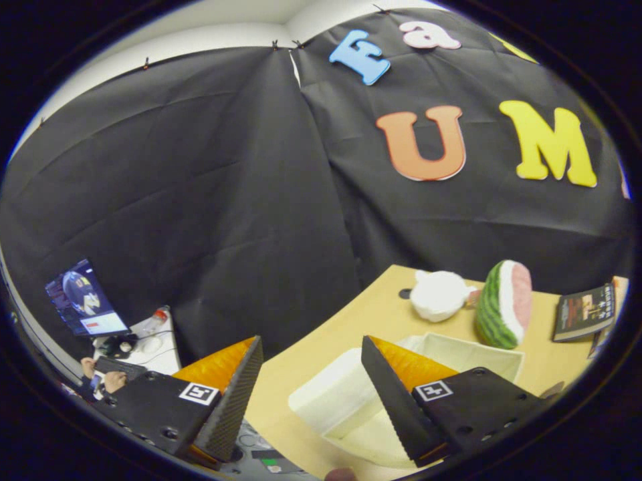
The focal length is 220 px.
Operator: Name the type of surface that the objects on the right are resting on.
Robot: A light wooden table.
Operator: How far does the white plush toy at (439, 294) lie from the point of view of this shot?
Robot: The depth is 18.0 inches.
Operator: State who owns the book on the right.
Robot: I can't tell from the photo who owns the book.
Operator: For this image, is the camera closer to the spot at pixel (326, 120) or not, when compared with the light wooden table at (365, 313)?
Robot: No
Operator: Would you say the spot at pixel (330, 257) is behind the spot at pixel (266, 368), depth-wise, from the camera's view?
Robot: Yes
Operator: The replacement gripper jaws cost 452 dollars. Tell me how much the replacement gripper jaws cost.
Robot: 452 dollars.
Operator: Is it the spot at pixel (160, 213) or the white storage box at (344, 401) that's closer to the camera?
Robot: The white storage box at (344, 401), it seems.
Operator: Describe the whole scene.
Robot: Two black and orange gripper jaws reach towards a light-coloured table holding a pale open bin, a white object, a watermelon-like item and a book. Black cloth hangs behind it with large colourful letters on the right, and a lit screen stands at the lower left.
